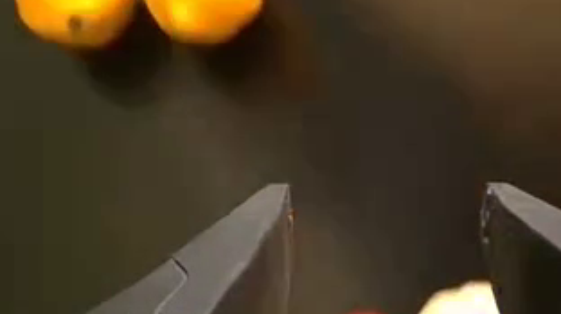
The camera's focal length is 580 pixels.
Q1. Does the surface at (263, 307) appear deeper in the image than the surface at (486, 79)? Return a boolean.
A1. false

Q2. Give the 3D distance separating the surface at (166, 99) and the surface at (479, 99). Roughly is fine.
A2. 13 centimeters

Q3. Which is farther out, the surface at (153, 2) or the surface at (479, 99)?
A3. the surface at (153, 2)

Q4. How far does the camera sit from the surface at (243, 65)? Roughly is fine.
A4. 24 centimeters

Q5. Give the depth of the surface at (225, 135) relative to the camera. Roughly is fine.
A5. 23 centimeters

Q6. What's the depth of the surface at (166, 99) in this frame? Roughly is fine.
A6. 25 centimeters

